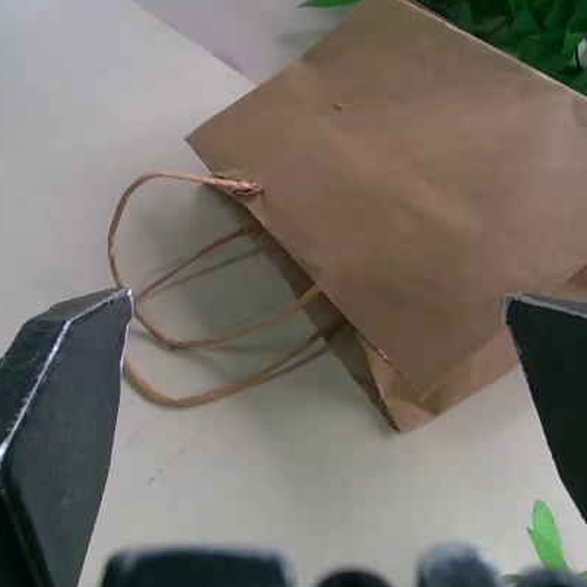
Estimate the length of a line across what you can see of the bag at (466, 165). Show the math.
Physical size: about 15.7 cm
Opposite edges: (300, 297), (565, 87)
Apparent size = sqrt((565 - 300)^2 + (297 - 87)^2) = 338 px
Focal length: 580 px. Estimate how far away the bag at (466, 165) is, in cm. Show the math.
Distance from the camera = focal length * physical size / apparent size = 580 * 15.7 / 338 = 26.9 cm
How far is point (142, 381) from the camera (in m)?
0.26
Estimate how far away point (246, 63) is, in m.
0.44
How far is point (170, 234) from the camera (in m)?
0.31
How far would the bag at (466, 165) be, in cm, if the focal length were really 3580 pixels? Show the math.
Distance from the camera = focal length * physical size / apparent size = 3580 * 15.7 / 338 = 166.3 cm
